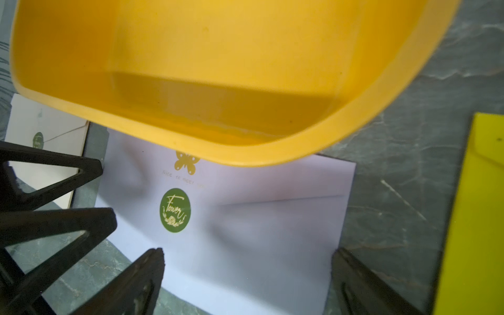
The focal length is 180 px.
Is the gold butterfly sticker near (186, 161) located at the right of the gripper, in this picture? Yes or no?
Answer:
no
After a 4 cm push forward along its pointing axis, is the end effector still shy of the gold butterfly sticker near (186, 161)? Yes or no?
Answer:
yes
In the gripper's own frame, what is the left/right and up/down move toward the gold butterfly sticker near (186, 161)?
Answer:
left: 5.0 cm and up: 2.2 cm
